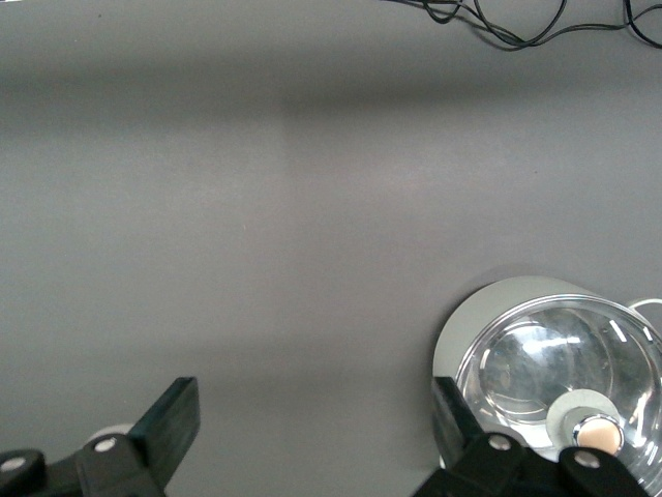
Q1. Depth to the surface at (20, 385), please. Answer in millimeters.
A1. The range from the camera to the surface at (20, 385) is 609mm.

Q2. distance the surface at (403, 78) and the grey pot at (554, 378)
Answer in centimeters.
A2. The vector from the surface at (403, 78) to the grey pot at (554, 378) has a length of 44.6cm.

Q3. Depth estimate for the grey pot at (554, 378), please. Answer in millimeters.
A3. From the lens, the grey pot at (554, 378) is about 518mm away.

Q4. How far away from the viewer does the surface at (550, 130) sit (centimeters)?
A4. The range from the camera to the surface at (550, 130) is 53.2cm.

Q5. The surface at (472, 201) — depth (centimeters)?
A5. From the viewpoint of this photo, the surface at (472, 201) is 54.5cm away.

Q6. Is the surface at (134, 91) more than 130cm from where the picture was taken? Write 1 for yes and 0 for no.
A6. 0

